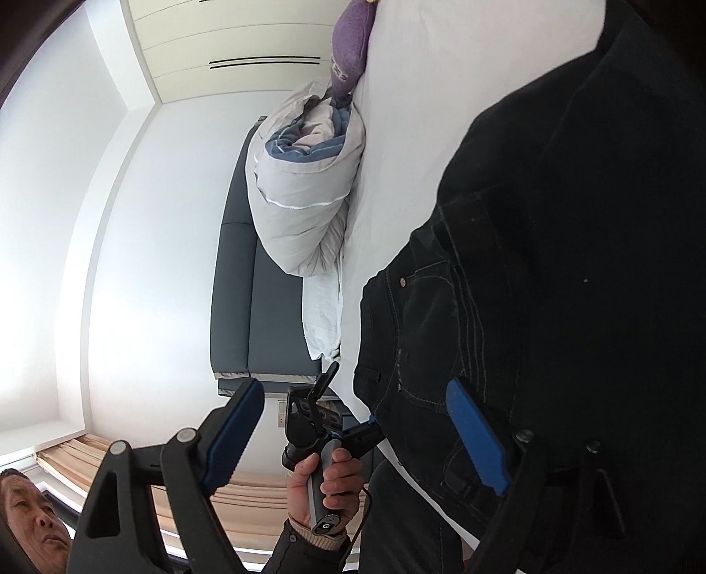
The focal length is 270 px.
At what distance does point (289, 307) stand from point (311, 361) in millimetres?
338

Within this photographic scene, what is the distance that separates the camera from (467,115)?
0.517 feet

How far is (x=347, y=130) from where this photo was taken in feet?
1.996

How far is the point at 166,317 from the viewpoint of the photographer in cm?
138.1

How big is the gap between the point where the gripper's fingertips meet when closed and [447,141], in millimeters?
209

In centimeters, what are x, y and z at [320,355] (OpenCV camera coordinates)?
(-17.6, 24.0, 133.7)

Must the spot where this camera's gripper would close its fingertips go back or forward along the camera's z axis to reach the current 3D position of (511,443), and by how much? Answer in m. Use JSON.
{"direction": "back", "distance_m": 0.062}

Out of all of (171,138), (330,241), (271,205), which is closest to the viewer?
(271,205)

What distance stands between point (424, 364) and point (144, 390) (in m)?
1.810

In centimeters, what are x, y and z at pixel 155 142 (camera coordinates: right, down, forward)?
(-170.3, -140.4, 149.7)

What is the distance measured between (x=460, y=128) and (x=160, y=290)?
1805 millimetres

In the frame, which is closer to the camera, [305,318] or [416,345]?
[416,345]

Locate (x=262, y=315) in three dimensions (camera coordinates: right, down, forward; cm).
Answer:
(-53.5, 4.9, 149.4)

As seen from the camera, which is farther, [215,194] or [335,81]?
[215,194]

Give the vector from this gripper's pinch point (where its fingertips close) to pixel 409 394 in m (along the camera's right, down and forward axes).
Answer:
(0.054, 0.052, 0.132)

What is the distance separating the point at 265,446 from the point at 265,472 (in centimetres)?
18.3

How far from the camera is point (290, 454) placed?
344 mm

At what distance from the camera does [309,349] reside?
4.416 ft

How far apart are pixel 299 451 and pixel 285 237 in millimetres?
619

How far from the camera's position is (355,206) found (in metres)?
0.676

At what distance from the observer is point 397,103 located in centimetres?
31.7

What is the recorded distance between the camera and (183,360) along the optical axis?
137.0 centimetres

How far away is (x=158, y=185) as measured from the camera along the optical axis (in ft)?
4.831

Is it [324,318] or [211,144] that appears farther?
[211,144]

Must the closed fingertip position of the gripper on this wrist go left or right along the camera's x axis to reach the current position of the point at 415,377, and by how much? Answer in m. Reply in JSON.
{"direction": "right", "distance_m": 0.057}

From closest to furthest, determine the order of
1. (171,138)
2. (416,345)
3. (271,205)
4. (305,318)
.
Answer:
1. (416,345)
2. (271,205)
3. (305,318)
4. (171,138)

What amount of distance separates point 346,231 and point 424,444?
0.716 meters
